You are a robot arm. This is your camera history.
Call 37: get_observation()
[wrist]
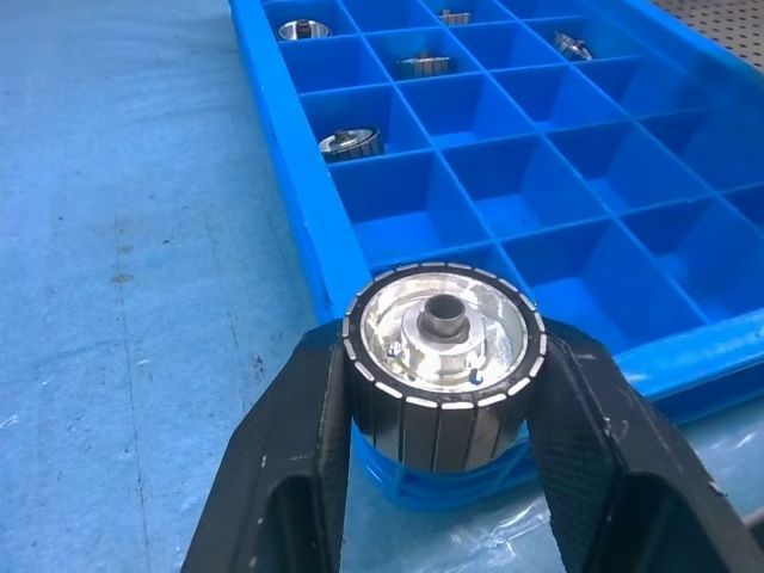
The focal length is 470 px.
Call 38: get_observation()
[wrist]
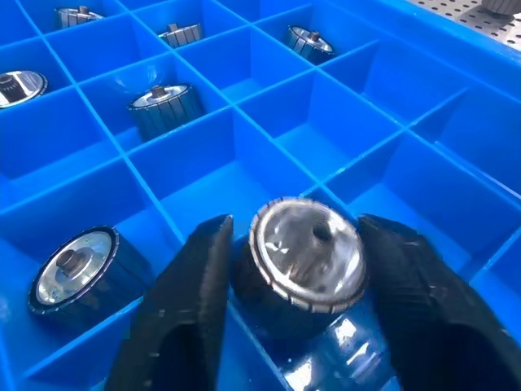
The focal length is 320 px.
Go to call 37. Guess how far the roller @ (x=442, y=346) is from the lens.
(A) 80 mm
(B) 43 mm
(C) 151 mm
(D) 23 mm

A

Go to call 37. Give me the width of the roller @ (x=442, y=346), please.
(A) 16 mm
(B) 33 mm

B

